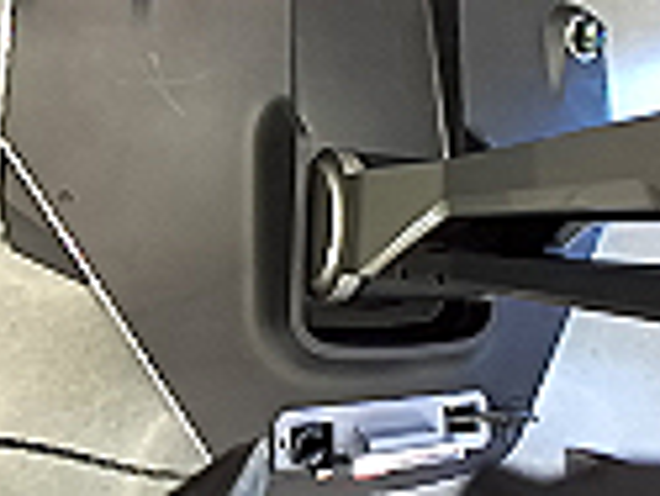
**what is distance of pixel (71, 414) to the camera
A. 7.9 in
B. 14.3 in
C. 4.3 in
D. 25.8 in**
D.

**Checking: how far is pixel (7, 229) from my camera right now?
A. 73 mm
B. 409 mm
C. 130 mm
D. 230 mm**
B.

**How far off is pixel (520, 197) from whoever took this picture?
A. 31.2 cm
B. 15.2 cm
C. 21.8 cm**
C.

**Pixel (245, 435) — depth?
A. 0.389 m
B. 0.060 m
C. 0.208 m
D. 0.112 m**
A.

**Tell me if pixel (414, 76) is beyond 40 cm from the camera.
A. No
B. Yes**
B.

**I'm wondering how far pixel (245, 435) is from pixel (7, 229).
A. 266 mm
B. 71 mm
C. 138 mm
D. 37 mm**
A.

